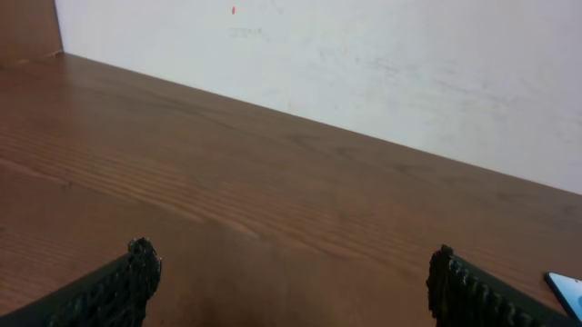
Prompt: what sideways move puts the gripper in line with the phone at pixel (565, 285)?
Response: 33.3 cm right.

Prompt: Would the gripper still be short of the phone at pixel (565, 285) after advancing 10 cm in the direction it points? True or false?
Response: True.

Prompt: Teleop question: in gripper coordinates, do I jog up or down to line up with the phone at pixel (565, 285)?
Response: Down.

